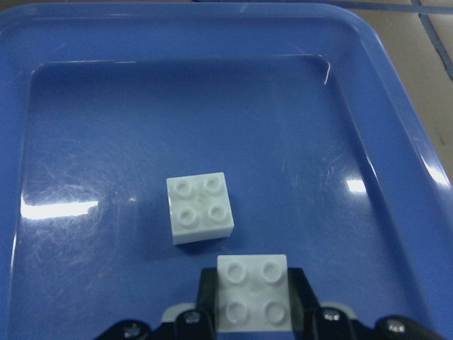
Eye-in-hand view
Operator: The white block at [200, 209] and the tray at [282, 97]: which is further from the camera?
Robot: tray
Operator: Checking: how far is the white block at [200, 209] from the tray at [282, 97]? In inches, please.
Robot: 4.5
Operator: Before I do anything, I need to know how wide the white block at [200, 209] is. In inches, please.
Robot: 1.2
